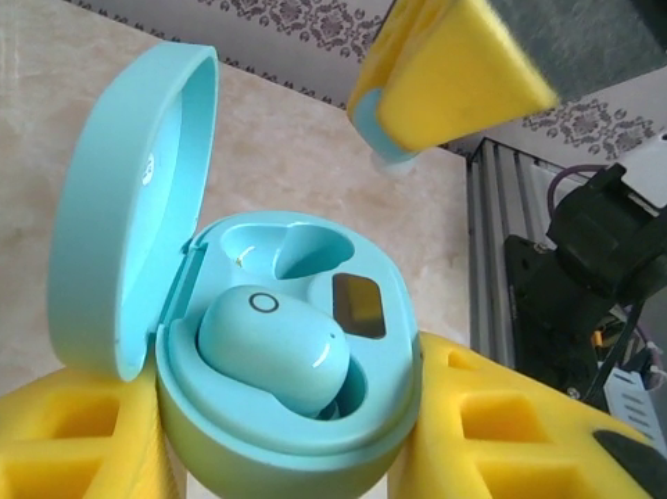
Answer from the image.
If you slide a card upward over the picture from the bottom, which of the seated earbud @ (262, 338) or the lid disappears sooner? Answer: The seated earbud.
If someone behind the camera can't find the lid, should I say check to the left or right of the seated earbud @ (262, 338)? Answer: Left.
If this photo were printed across a two-page spread, which page would the lid be on, right or left? Answer: Left.
